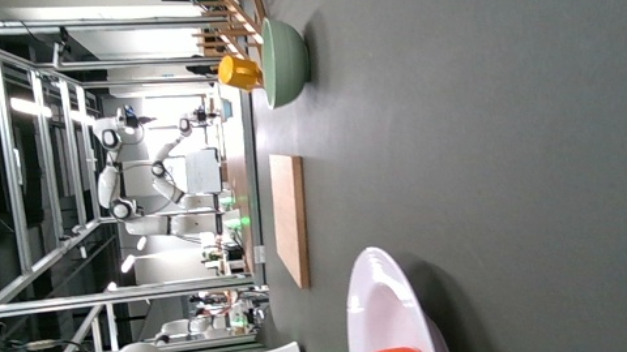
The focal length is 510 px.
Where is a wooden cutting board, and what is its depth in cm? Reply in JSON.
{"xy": [288, 167], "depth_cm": 93.3}
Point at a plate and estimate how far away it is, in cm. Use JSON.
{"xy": [385, 318], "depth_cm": 45.4}
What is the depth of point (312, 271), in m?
0.855
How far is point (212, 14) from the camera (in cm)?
128.2
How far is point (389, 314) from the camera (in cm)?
44.7
